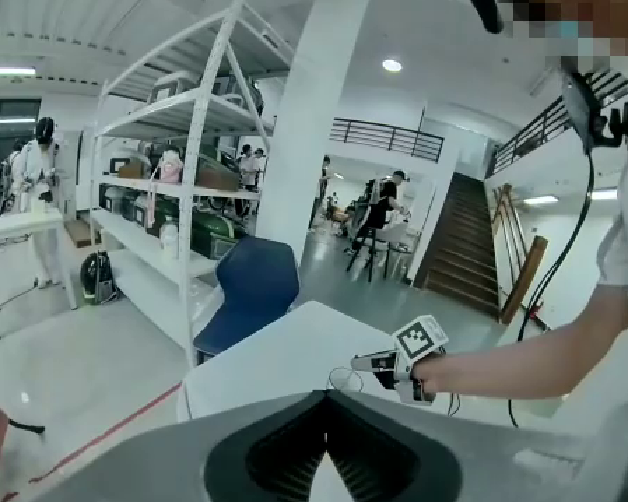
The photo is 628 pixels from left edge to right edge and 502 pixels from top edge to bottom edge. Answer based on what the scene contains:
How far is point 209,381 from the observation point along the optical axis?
0.423 meters

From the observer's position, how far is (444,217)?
253.3cm

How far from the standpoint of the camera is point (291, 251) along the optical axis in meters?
1.158

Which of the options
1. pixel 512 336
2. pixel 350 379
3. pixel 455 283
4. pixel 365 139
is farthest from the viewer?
pixel 365 139

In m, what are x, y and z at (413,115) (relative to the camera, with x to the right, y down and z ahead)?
(2.914, -4.266, 5.743)

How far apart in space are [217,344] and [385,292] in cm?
202.7

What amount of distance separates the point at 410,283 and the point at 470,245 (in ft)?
5.047

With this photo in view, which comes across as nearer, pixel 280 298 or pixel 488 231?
pixel 280 298

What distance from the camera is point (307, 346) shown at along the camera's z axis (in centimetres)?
63.0

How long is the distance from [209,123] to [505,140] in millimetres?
7198

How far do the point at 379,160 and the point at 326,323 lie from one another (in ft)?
20.387

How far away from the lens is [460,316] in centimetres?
209.0

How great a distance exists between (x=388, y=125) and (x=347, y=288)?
5.911 metres

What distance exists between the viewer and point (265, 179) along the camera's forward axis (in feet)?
3.962

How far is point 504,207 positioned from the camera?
331.7 centimetres

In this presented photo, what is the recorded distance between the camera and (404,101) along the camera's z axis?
18.619 feet

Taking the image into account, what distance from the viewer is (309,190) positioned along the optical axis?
1.278 meters

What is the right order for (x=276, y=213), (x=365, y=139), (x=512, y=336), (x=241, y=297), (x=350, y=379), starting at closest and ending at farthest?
(x=350, y=379) < (x=241, y=297) < (x=276, y=213) < (x=512, y=336) < (x=365, y=139)

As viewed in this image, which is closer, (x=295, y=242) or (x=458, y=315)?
(x=295, y=242)

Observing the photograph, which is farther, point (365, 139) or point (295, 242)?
point (365, 139)

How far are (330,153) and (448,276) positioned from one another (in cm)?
535.7

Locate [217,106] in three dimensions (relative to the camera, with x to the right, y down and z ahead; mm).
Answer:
(-471, -718, 933)

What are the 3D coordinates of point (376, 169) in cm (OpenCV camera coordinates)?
(181.3, -244.0, 606.7)
